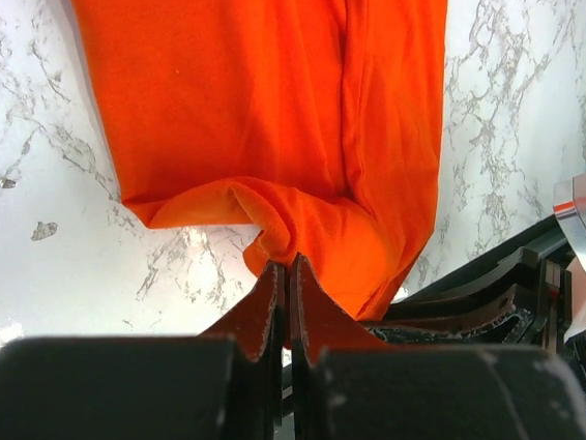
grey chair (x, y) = Not in view
additional distance the spot at column 446, row 248 beyond the spot at column 259, row 80 = 5.8 inches
the cloth at column 266, row 99 depth from viewpoint = 8.0 inches
